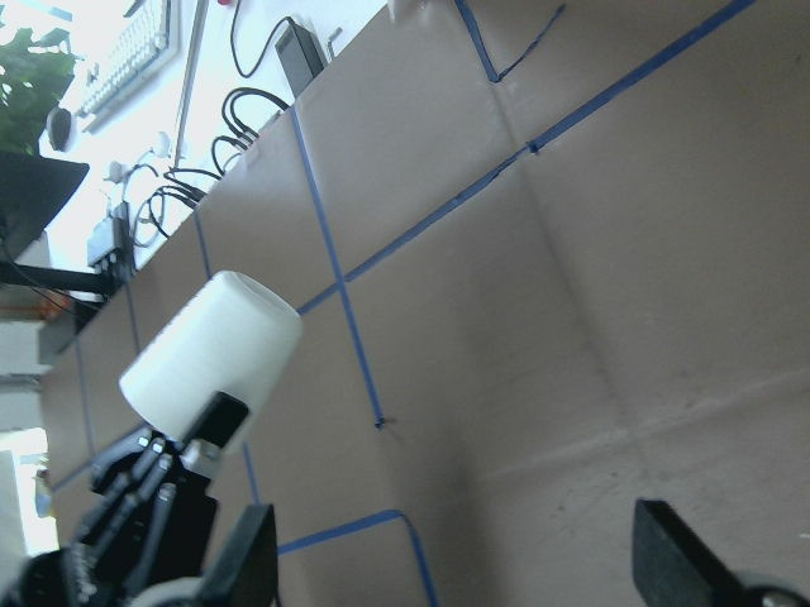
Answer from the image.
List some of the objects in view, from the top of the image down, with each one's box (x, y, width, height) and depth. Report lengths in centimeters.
1. white keyboard: [78, 0, 102, 116]; 107.4 cm
2. black power adapter: [275, 20, 49, 77]; 77.6 cm
3. black computer mouse: [46, 107, 26, 43]; 140.5 cm
4. black monitor: [0, 150, 89, 111]; 95.5 cm

